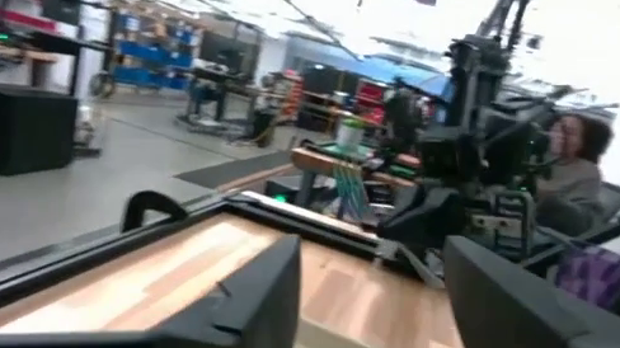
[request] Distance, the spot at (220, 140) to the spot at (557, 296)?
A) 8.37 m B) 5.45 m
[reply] B)
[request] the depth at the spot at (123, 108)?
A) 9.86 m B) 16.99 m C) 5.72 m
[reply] C)
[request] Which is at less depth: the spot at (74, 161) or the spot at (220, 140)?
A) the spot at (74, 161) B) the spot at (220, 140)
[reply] A)
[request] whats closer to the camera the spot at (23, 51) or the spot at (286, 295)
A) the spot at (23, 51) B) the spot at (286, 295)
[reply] B)
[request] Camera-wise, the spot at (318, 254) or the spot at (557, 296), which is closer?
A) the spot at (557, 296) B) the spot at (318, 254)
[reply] A)
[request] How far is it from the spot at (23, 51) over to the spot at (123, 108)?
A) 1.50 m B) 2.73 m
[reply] B)
